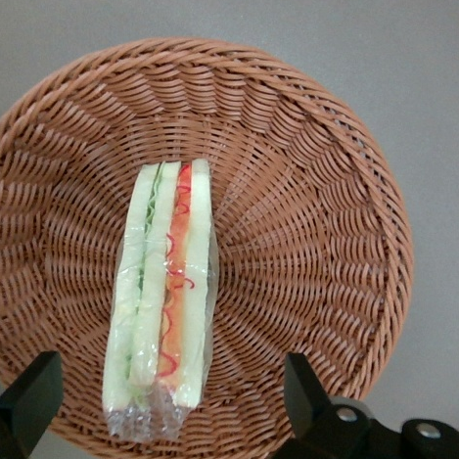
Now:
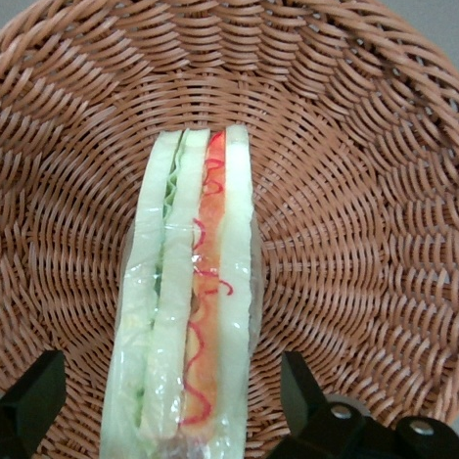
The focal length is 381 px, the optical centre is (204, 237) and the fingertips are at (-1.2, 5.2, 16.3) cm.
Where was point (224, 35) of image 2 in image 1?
[188, 91]
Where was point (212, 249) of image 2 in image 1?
[180, 255]
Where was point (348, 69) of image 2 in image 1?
[282, 114]
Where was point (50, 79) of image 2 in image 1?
[57, 130]
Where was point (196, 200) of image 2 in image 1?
[168, 219]
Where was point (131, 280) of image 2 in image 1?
[122, 280]
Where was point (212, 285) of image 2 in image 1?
[179, 281]
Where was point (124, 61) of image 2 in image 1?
[113, 112]
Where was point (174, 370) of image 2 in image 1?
[150, 340]
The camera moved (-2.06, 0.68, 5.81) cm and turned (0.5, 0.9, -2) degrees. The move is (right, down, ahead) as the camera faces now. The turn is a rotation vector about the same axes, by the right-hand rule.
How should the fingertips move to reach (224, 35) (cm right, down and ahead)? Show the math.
Same point in image 1: (188, 91)
Lens distortion: small
Without the rotation = (188, 91) rotated by (-0.5, -0.9, 2) degrees = (187, 94)
Parallax in y = 94 - 35 = 59 px
Pixels from centre = 94 - 237 = -143 px
Depth = (focal length * move down - pixels from centre * move ahead) / parallax = (381 * 0.68 - (-143) * 5.81) / 59 = (259.08 - (-830.83)) / 59 = 1089.91 / 59 = 18.5 cm
Right of the camera = (x - centre x) * depth / focal length = (224 - 204) * 18.5 / 381 = 1.0 cm
Down from the camera = (y - centre y) * depth / focal length = (35 - 237) * 18.5 / 381 = -9.8 cm
Offset = (right, down, depth) - fingertips = (1.0, -9.8, 18.5) - (-1.2, 5.2, 16.3) = (2.2, -15.0, 2.2) cm
Between the fingers? no
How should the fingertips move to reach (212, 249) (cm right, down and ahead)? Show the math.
Same point in image 1: (180, 255)
Lens distortion: small
Without the rotation = (180, 255) rotated by (-0.5, -0.9, 2) degrees = (173, 257)
Parallax in x = 173 - 212 = -39 px
Pixels from centre = 173 - 204 = -31 px
Depth = (focal length * move right - pixels from centre * move ahead) / parallax = (381 * (-2.06) - (-31) * 5.81) / (-39) = (-784.86 - (-180.11)) / (-39) = -604.75 / (-39) = 15.5 cm
Right of the camera = (x - centre x) * depth / focal length = (212 - 204) * 15.5 / 381 = 0.3 cm
Down from the camera = (y - centre y) * depth / focal length = (249 - 237) * 15.5 / 381 = 0.5 cm
Offset = (right, down, depth) - fingertips = (0.3, 0.5, 15.5) - (-1.2, 5.2, 16.3) = (1.5, -4.7, -0.8) cm
Between the fingers? no
